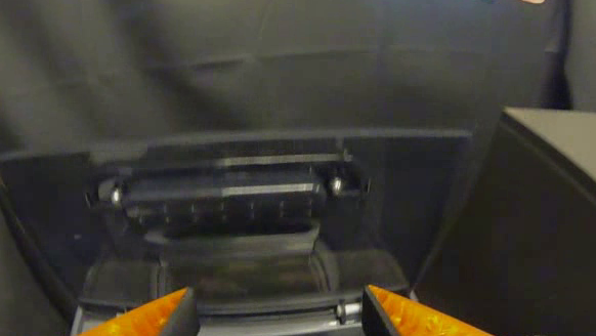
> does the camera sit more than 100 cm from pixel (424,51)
Nope.
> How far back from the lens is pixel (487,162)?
Roughly 30.9 cm.
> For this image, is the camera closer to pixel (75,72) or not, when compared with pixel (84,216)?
Nope.
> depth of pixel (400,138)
Roughly 23.0 cm.
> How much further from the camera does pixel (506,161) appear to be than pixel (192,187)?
Roughly 6.0 cm.
